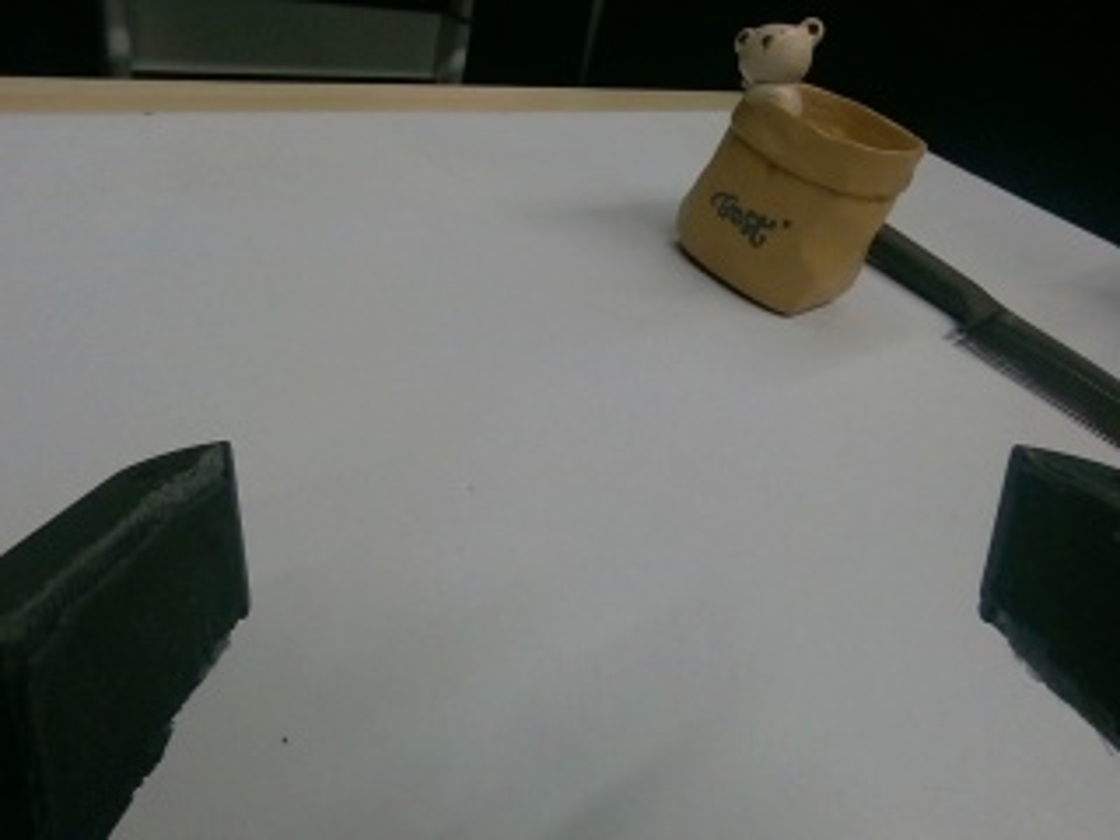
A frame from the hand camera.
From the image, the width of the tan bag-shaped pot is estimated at 0.073 meters.
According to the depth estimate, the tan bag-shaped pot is 0.297 meters from the camera.
